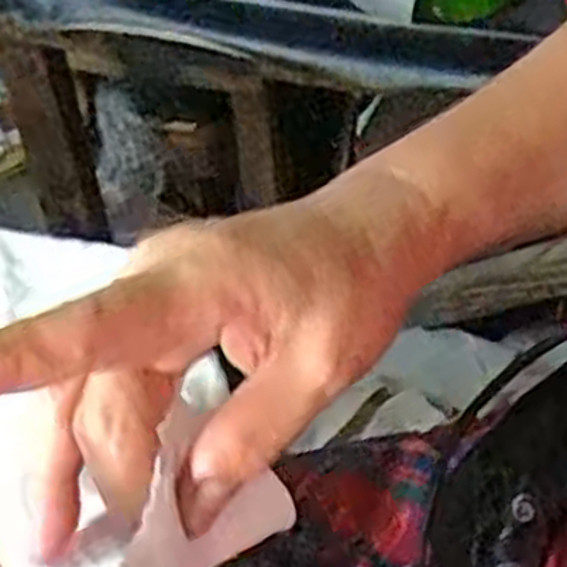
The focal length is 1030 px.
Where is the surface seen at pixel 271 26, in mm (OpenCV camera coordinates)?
(-6, -167, 683)

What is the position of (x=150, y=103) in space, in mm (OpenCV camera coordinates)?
(-135, -186, 1100)

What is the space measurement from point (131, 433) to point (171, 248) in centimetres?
4.8

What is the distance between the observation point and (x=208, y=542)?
0.921ft

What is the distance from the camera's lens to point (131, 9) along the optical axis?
0.694m

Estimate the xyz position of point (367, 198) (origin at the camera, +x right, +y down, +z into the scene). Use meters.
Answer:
(0.026, -0.026, 0.311)

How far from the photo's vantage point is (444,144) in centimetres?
34.2

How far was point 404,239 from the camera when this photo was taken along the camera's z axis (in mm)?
296

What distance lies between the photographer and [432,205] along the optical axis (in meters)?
0.311

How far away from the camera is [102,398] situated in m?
0.263

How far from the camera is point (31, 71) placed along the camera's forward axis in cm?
83.2

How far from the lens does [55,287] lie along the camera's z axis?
423 millimetres

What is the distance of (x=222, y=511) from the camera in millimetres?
279
